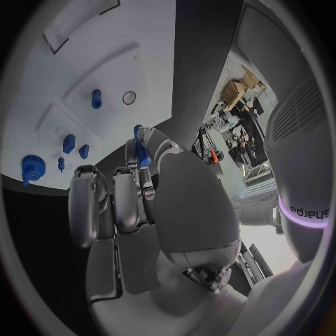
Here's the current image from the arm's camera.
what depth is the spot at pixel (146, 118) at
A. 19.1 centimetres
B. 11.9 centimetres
A.
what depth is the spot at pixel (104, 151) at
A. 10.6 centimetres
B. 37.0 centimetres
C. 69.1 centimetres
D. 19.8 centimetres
D.
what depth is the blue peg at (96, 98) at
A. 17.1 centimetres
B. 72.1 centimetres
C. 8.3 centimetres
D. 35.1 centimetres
C.
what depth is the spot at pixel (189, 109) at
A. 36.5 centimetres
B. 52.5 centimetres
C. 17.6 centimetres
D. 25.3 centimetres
D.
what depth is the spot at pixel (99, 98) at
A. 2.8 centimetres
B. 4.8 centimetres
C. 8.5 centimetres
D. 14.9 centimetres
C.
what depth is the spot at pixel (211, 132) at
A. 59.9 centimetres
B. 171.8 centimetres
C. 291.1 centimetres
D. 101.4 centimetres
C.
